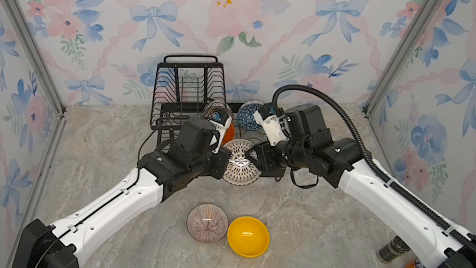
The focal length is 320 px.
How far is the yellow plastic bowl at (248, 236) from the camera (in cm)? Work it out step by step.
Edges: (227, 236), (269, 236)
Physical size ≈ 11.4 cm
Size in pixels = 269 - 227 = 42 px
Depth = focal length × physical size / size in pixels = 320 × 11.4 / 42 = 86.9 cm
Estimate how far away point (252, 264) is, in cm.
86.8
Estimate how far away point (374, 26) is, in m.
1.016
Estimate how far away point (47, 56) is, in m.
1.087
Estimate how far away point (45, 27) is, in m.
1.008
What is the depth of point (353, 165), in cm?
54.0
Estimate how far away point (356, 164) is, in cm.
54.2
